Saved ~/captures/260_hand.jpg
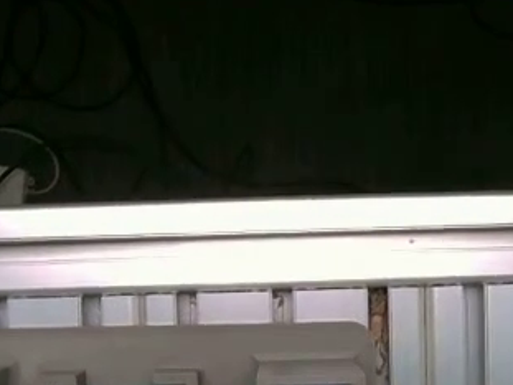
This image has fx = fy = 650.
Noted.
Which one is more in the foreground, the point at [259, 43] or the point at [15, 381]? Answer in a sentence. From the camera's viewpoint, the closer of the point at [259, 43] and the point at [15, 381] is the point at [15, 381].
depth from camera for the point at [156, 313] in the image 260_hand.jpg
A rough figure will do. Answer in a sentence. As far as I can tell, the point at [156, 313] in the image 260_hand.jpg is 27 centimeters from the camera.
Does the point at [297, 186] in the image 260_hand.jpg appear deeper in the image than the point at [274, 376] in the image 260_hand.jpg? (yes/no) yes
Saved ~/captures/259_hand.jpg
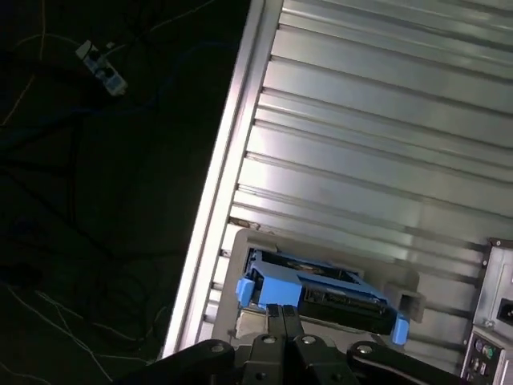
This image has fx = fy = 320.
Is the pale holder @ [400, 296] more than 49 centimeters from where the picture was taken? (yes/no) no
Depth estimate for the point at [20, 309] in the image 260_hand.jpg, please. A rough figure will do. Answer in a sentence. Relative to the camera, the point at [20, 309] in the image 260_hand.jpg sits at a depth of 27 centimeters.
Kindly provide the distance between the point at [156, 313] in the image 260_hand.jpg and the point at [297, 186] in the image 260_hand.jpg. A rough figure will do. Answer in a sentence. Measured in 3D, the distance from the point at [156, 313] in the image 260_hand.jpg to the point at [297, 186] in the image 260_hand.jpg is 84 centimeters.
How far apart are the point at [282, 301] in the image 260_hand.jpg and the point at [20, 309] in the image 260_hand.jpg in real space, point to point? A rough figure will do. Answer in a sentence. As the crow flies, the point at [282, 301] in the image 260_hand.jpg to the point at [20, 309] in the image 260_hand.jpg is 11 centimeters.
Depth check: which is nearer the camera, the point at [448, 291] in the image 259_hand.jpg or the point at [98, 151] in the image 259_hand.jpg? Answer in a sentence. Of the point at [448, 291] in the image 259_hand.jpg and the point at [98, 151] in the image 259_hand.jpg, nearest the camera position is the point at [448, 291] in the image 259_hand.jpg.
